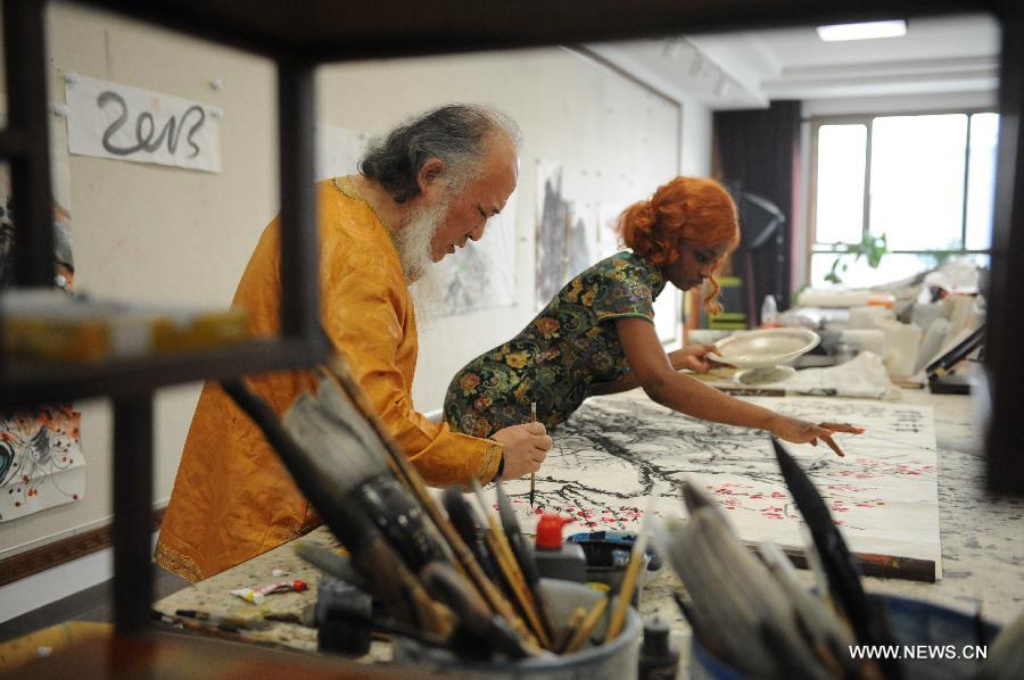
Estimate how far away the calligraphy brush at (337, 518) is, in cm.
63.5
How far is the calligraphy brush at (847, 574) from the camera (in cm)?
68.3
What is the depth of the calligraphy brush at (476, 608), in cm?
59.5
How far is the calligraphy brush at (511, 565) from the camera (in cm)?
73.4
